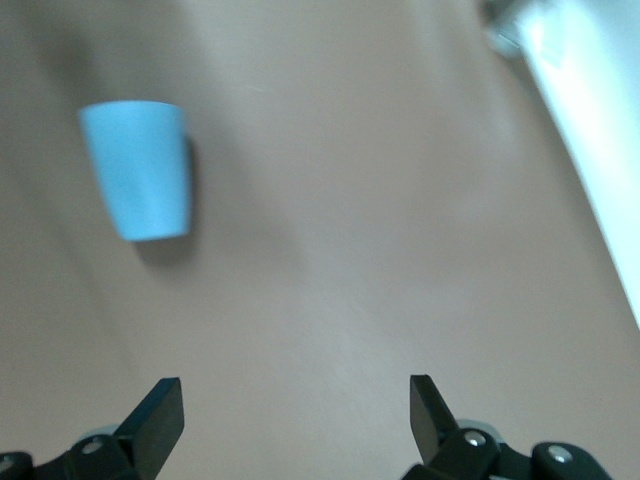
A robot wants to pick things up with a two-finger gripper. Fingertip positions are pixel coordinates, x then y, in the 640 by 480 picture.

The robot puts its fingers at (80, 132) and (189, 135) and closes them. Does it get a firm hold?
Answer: Yes

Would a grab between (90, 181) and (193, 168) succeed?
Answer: Yes

